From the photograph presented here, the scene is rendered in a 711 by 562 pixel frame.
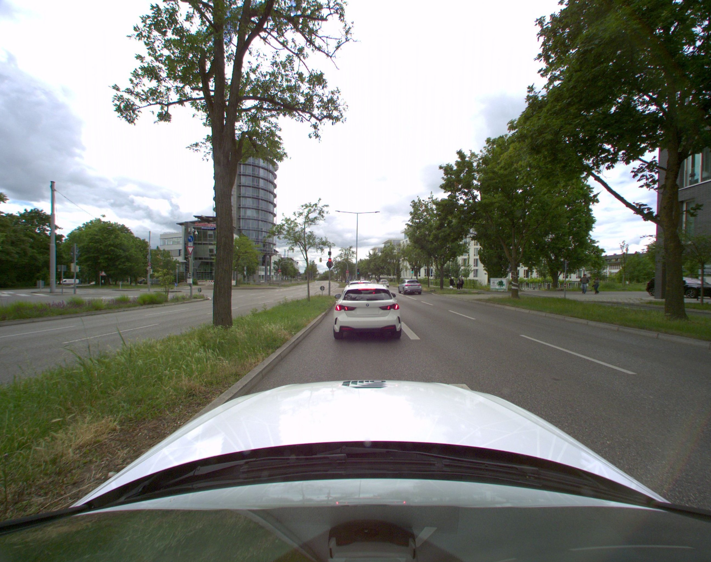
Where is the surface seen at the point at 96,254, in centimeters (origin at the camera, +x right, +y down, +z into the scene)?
(-4636, -439, 4681)

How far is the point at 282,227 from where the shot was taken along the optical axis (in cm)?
1602

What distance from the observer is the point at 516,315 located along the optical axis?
36.1 feet

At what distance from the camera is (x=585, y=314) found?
384 inches

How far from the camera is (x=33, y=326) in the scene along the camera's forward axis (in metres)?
10.3

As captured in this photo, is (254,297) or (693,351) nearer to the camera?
(693,351)

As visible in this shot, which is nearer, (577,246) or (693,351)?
(693,351)

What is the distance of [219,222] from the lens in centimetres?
642

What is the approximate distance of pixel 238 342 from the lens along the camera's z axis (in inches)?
216

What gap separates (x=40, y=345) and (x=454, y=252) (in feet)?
106

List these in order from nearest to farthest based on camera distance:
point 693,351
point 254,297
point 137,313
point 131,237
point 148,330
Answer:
point 693,351, point 148,330, point 137,313, point 254,297, point 131,237

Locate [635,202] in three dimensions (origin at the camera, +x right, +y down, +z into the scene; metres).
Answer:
(9.42, -2.61, 9.12)

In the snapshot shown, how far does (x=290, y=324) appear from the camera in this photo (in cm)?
781

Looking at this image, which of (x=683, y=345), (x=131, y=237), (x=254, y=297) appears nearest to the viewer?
(x=683, y=345)

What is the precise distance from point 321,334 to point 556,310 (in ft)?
31.4

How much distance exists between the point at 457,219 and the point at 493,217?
281 centimetres

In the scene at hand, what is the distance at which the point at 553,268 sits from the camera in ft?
105

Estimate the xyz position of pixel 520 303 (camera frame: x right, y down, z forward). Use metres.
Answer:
(8.16, 1.22, 13.57)

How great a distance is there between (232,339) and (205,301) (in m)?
19.7

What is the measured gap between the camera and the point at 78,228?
5544 cm

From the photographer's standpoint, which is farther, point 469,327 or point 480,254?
point 480,254

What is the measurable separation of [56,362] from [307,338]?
16.3ft

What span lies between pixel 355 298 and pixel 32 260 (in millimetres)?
78502
